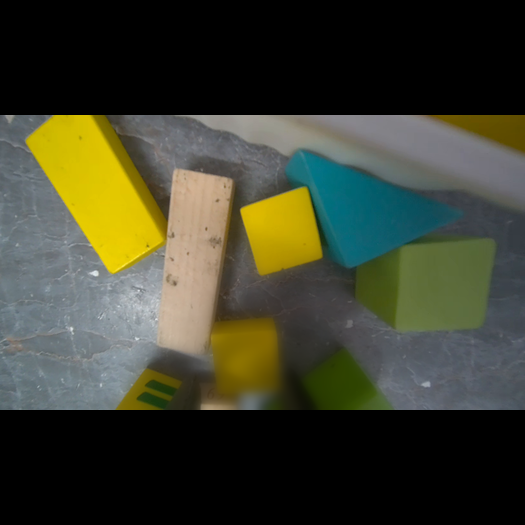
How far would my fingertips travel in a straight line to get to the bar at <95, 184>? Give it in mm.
102
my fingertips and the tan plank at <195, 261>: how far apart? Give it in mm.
56
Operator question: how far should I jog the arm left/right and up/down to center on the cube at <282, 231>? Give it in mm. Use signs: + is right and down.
15, -64
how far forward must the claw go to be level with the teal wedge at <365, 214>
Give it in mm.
8
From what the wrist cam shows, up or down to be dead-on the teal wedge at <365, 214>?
up
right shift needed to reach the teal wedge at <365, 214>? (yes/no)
yes
